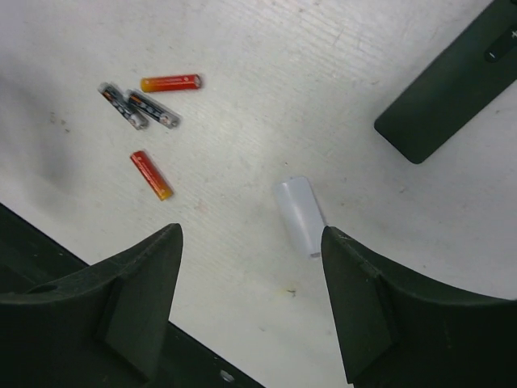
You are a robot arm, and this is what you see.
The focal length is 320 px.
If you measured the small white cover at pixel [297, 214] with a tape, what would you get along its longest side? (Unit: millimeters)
65 millimeters
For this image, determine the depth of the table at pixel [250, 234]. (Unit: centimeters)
25.1 centimeters
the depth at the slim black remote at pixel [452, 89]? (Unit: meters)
0.175 meters
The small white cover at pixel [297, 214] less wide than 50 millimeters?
yes
